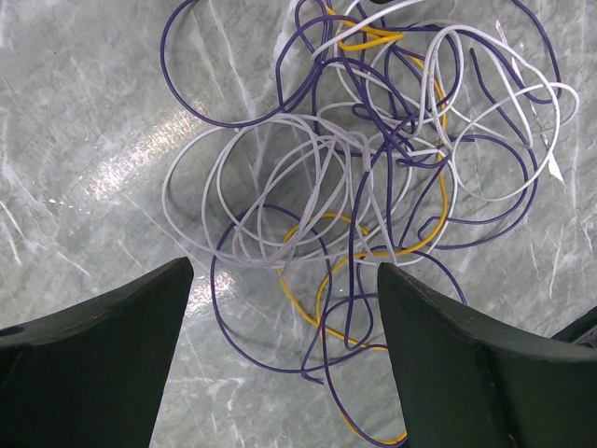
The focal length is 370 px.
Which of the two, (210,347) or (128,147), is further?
(210,347)

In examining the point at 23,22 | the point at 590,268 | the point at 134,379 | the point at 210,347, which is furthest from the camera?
the point at 590,268

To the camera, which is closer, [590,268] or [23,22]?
[23,22]

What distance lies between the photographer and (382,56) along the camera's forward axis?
19.8 centimetres

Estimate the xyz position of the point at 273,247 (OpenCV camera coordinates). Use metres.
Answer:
(-0.014, 0.012, 0.213)

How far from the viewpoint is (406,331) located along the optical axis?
11.1 centimetres

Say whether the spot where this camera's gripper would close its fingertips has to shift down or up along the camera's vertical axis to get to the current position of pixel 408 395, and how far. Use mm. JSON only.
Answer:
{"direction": "down", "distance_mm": 33}

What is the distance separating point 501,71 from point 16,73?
0.256m

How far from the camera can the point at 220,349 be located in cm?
22.3

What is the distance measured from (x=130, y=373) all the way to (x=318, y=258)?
5.30 inches

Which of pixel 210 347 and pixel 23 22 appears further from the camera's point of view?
pixel 210 347

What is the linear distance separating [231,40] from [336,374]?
8.24 inches

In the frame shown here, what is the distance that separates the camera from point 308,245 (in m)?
0.216

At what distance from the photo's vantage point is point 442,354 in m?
0.083

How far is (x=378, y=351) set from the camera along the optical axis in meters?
0.242

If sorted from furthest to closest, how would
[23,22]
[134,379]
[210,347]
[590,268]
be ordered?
1. [590,268]
2. [210,347]
3. [23,22]
4. [134,379]

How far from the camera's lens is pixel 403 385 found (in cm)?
11.4

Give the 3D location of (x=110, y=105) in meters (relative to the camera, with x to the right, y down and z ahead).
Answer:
(-0.093, -0.061, 0.181)

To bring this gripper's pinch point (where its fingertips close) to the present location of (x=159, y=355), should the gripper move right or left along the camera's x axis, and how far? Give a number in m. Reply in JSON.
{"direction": "left", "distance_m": 0.039}

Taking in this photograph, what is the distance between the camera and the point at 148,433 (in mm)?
112

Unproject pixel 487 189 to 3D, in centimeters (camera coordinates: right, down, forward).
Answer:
(11.9, -2.3, 22.7)

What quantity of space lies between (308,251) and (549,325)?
0.191 meters

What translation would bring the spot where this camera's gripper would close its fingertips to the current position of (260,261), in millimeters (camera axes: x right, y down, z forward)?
(-15, 2, 58)

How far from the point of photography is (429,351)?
3.62 inches

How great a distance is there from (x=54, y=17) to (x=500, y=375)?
0.220 meters

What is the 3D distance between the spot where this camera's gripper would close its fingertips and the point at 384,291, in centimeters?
4.1

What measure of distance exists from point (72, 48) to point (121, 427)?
0.558 feet
